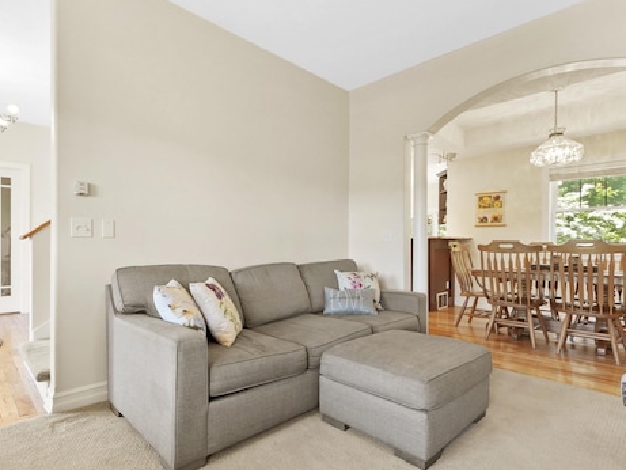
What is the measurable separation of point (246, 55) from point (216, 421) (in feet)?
9.40

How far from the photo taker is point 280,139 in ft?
11.1

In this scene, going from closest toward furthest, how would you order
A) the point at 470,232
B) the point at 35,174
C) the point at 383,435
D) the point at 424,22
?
the point at 383,435 → the point at 424,22 → the point at 35,174 → the point at 470,232

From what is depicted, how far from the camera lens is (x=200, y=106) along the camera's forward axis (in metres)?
2.71

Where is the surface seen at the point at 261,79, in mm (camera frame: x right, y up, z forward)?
(-483, 1387, 3235)

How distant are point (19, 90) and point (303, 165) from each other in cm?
333

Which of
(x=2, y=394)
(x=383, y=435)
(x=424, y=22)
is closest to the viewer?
(x=383, y=435)

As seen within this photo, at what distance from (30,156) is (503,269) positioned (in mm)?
6056

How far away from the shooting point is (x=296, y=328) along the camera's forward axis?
7.82 feet

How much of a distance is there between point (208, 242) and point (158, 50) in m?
1.41

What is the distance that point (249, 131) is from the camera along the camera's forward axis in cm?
310

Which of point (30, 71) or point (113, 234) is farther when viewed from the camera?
point (30, 71)

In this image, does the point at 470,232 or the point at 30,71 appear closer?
the point at 30,71

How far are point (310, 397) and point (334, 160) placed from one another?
2.63 metres

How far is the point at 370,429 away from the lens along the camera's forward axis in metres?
1.77

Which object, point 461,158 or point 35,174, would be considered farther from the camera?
point 461,158

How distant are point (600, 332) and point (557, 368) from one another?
922 millimetres

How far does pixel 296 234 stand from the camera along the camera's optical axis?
11.5 ft

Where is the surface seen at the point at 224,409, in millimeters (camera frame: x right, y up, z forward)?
(-410, -802, 1568)

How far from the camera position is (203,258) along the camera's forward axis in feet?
8.80

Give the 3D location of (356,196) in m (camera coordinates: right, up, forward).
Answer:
(0.45, 0.42, 4.08)

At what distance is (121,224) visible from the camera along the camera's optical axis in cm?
221

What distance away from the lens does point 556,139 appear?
4707 mm
